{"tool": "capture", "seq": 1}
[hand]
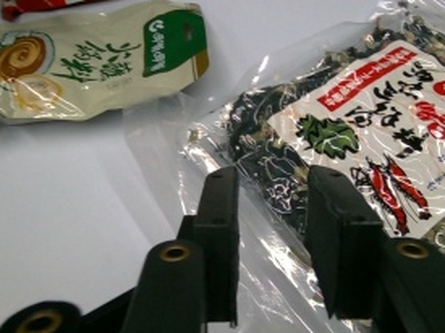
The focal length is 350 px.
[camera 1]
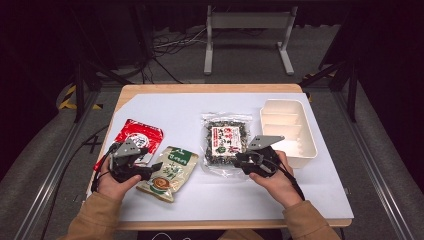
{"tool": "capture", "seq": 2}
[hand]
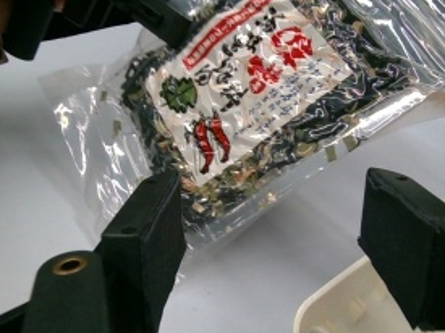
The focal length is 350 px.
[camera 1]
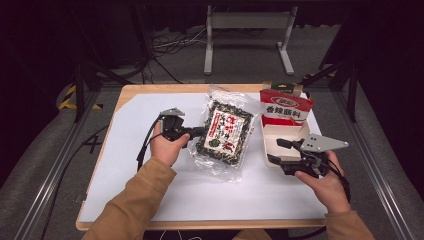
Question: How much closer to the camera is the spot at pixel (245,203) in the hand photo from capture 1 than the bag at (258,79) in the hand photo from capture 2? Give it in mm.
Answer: 47

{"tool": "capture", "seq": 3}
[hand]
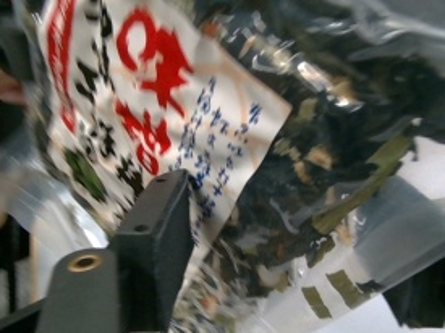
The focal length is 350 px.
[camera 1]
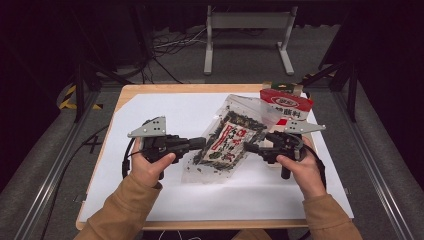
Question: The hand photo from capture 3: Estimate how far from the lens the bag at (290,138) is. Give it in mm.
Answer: 102

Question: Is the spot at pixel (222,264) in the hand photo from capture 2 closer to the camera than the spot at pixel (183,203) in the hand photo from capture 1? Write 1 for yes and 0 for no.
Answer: 0

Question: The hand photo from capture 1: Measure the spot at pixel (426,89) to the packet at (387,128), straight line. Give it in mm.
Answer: 41

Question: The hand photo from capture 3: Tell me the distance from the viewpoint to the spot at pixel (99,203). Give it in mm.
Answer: 182

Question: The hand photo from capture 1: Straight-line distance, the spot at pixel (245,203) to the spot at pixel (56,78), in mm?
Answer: 158

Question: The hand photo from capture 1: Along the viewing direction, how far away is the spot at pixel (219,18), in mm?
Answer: 287

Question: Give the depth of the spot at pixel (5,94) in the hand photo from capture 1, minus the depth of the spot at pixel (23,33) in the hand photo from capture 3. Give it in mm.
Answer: 74

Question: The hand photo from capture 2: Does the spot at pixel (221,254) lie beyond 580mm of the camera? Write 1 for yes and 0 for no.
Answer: 0

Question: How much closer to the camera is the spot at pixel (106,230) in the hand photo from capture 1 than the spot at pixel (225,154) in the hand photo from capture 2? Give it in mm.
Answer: 39

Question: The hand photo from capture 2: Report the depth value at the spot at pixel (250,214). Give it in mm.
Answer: 224

